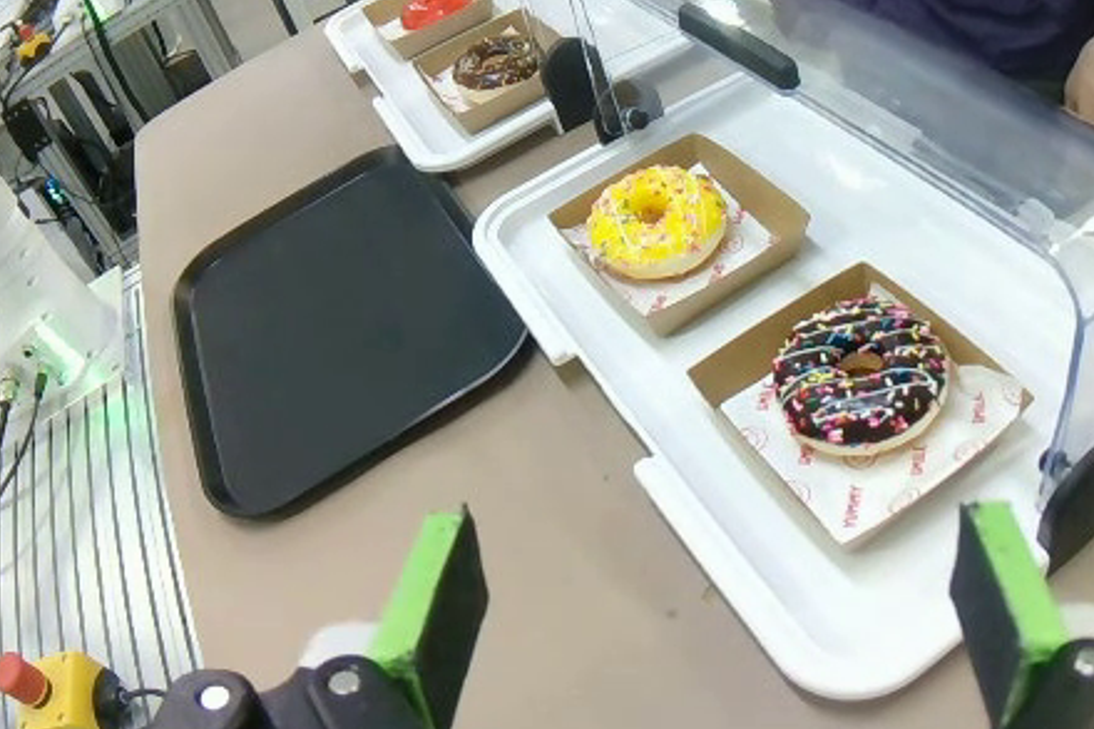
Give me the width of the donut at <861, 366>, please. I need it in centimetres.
8.8
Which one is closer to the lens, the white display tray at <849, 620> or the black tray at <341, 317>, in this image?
white display tray
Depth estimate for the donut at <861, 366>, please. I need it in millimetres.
460
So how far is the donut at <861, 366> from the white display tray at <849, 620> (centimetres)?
13.2
